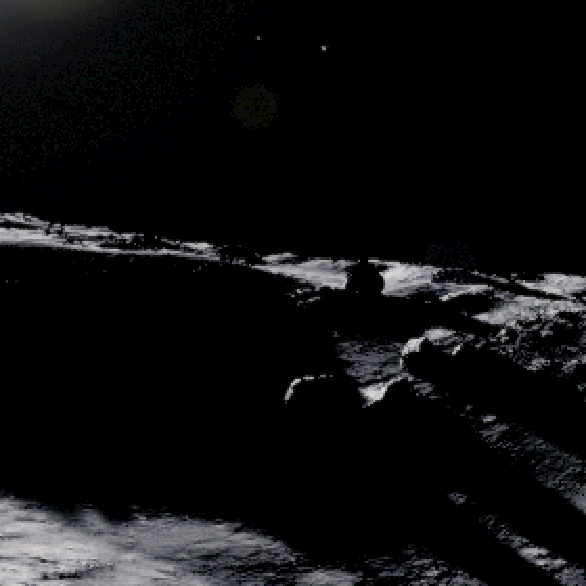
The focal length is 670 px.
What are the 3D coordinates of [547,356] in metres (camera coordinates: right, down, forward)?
(15.41, 3.56, 40.38)

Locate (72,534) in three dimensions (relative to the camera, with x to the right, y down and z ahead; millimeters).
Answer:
(-7226, 7766, 24869)

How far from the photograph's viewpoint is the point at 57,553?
76.1 feet

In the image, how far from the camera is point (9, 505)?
26365 mm

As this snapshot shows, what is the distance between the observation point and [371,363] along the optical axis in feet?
141

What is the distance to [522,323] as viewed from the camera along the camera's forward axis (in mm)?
45662

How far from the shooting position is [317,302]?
53827 mm

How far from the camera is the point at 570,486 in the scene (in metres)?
29.2

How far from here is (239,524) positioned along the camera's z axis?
89.6ft

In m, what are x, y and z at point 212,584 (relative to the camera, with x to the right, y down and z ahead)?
(-2.34, 8.80, 23.10)

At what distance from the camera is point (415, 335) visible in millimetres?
47802

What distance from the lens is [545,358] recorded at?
4019cm
